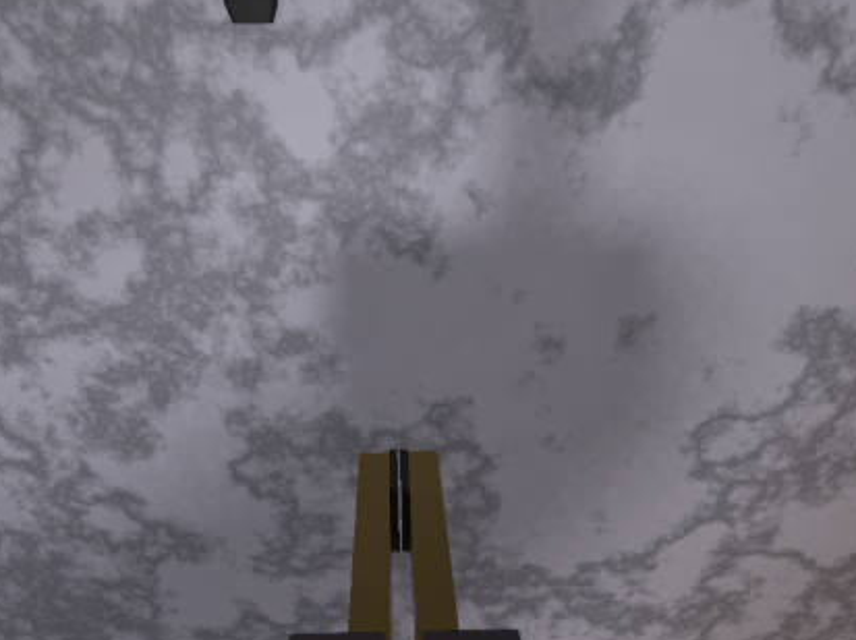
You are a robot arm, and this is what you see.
> How far forward must the end effector still travel before its fingertips draw level with pixel (x=170, y=38)?
1. 0.116 m 2. 0.062 m
1
> How far do the arm's fingertips sit from pixel (x=763, y=88)?
1. 0.315 m 2. 0.206 m 3. 0.482 m
2
> For the next grasp on pixel (x=170, y=38), shift left or shift right?
1. left 2. right
1
